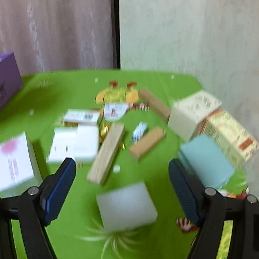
What's farther from the viewpoint: the longer bar at [107, 156] or the point at [173, 30]? Answer: The point at [173, 30].
What distance separates the point at [87, 126] from the camera? Roughly is fine. Answer: 26 centimeters.
Could you estimate how far the point at [81, 135] is from the camera? Roughly is fine. Answer: 25 centimeters.
Depth to the point at [25, 61], please. Roughly is fine. Answer: 58 centimeters.
Can you tell how far the point at [92, 147] is from the camera? Roughly is fine. Answer: 23 centimeters.
Please tell me the depth of the point at [87, 213] as seen from the camera. Roughly is fine. Answer: 18 centimeters.
